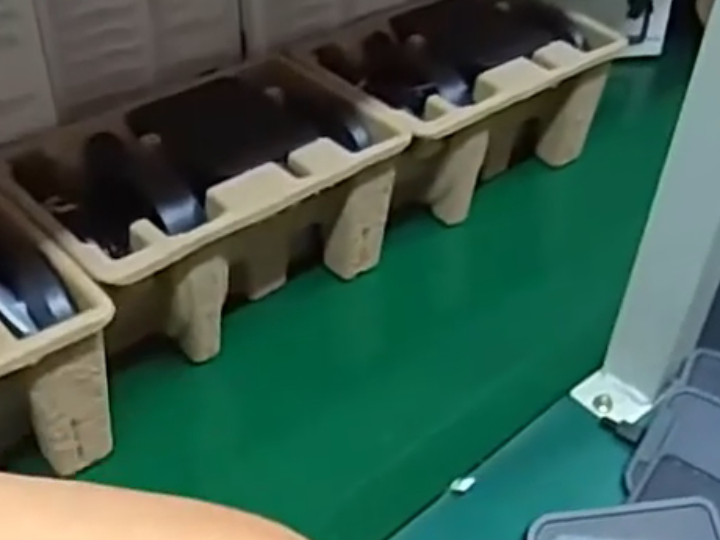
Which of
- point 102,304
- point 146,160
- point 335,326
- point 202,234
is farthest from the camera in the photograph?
point 335,326

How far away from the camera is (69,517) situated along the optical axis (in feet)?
0.872

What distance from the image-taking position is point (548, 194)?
2.595 feet

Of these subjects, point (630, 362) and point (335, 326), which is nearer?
point (630, 362)

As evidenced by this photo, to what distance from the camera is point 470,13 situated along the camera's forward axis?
72.3 centimetres

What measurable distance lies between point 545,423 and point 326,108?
0.249 m

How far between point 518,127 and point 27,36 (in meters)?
0.370

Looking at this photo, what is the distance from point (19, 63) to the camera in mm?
546

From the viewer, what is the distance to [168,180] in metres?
0.541

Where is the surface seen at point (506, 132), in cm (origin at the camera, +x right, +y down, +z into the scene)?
(11.3, -10.6, 72.0)

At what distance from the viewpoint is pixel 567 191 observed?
0.789 m

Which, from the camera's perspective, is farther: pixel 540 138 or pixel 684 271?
pixel 540 138

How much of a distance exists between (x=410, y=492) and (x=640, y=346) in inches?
6.22

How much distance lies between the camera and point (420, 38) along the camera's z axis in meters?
0.689

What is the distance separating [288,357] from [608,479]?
0.731 feet

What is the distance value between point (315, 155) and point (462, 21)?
219 millimetres

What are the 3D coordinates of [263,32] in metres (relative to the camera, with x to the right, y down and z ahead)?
(-0.068, -0.169, 0.668)

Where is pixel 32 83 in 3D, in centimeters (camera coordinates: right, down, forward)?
(-19.4, -11.0, 55.6)

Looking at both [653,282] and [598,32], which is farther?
[598,32]

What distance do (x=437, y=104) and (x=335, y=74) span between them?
0.243 feet

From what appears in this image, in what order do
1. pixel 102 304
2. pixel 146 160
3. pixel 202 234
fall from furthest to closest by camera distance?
pixel 146 160 → pixel 202 234 → pixel 102 304

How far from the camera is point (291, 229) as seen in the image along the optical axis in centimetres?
61.5

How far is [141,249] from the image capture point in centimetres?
49.1
